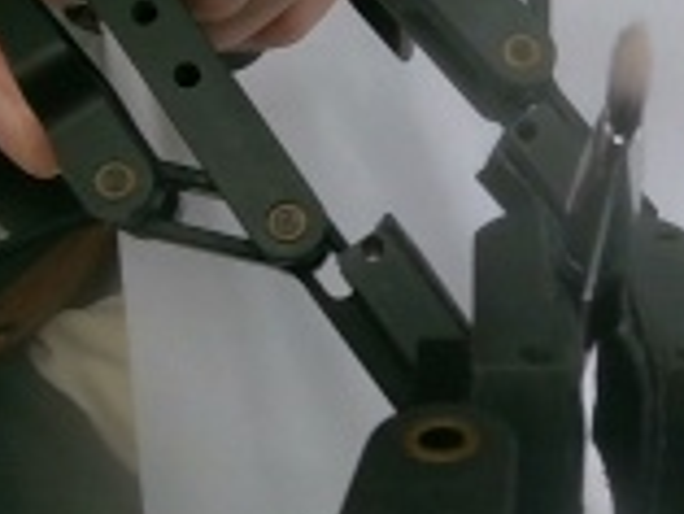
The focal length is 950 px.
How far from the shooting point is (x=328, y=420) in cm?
25.7

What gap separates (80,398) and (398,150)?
0.663ft

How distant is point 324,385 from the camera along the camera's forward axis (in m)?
0.261

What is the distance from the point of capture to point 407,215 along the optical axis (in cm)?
26.9

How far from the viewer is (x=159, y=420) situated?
0.904ft

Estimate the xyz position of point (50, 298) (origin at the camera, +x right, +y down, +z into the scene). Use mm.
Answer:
(-132, 19, 462)

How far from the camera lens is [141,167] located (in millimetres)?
133

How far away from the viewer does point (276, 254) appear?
0.132 meters

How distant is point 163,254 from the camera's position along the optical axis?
295mm

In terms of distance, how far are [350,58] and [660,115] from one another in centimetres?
9.8

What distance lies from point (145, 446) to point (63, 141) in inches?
6.08

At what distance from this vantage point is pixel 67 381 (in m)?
0.418

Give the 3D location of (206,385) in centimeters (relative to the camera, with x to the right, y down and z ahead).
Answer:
(-3.6, 3.6, 27.4)

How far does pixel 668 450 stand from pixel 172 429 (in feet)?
0.704

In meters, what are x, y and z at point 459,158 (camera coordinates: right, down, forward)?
(0.034, -0.028, 0.269)

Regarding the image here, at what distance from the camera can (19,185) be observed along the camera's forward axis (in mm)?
581
